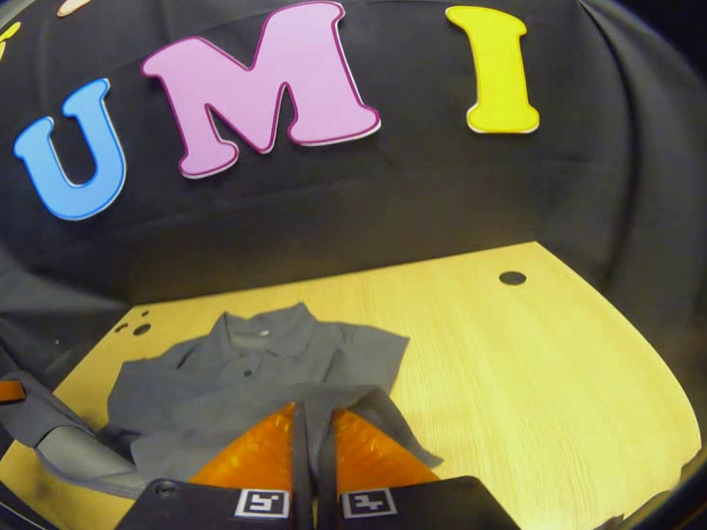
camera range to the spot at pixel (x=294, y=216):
0.552 m
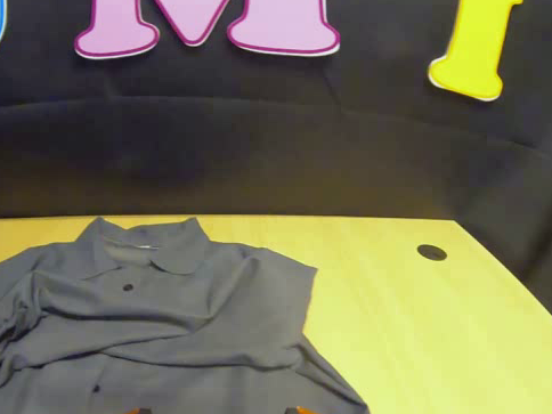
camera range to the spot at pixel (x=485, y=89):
0.565 m
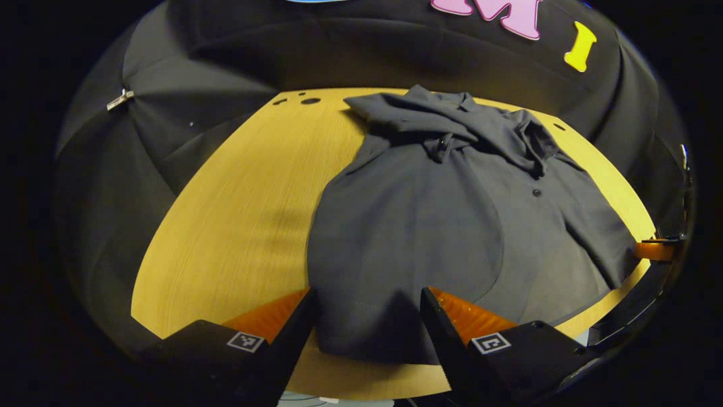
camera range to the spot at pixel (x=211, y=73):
0.410 m
